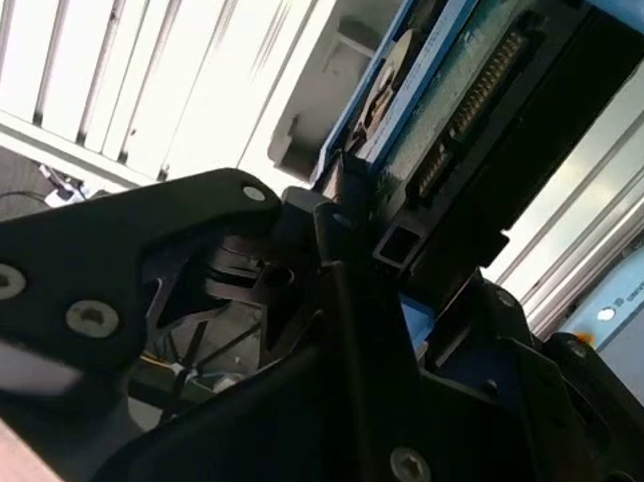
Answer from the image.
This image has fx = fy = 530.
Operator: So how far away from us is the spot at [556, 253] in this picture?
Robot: approximately 53.7 centimeters
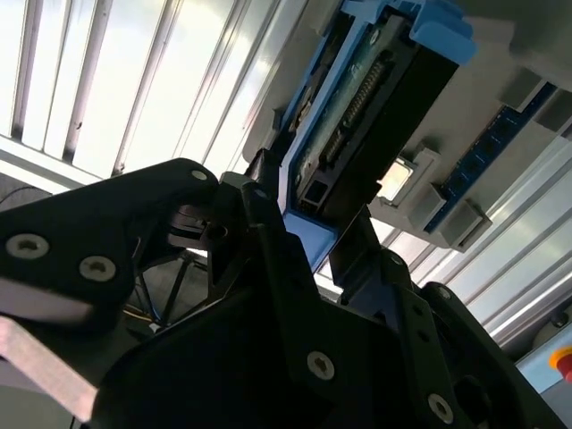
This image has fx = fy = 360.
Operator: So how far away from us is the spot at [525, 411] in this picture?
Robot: approximately 7.9 centimeters
